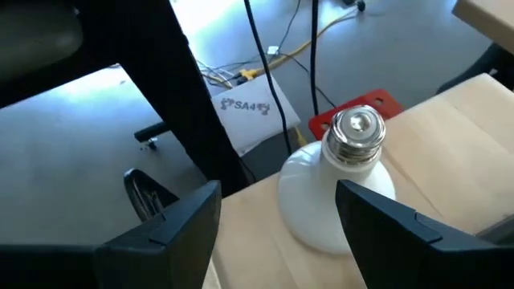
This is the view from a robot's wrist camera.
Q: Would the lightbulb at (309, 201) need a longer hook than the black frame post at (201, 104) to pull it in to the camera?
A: no
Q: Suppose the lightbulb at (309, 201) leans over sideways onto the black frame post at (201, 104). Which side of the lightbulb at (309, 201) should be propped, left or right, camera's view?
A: left
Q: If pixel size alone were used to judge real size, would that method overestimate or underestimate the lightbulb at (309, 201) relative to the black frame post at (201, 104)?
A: overestimate
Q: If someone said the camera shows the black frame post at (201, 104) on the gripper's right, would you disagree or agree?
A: disagree
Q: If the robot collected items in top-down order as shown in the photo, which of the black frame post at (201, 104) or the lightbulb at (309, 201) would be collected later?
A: the lightbulb
